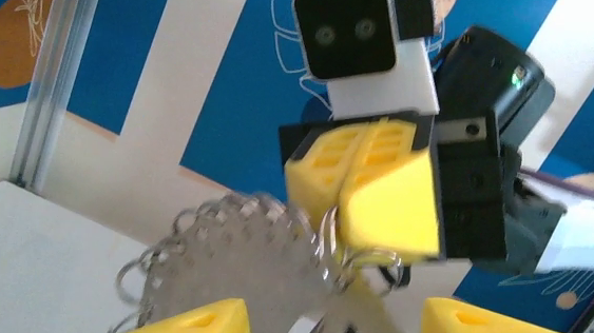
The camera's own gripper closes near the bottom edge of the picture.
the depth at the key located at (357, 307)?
11.8 cm

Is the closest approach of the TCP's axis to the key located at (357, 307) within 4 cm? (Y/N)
Y

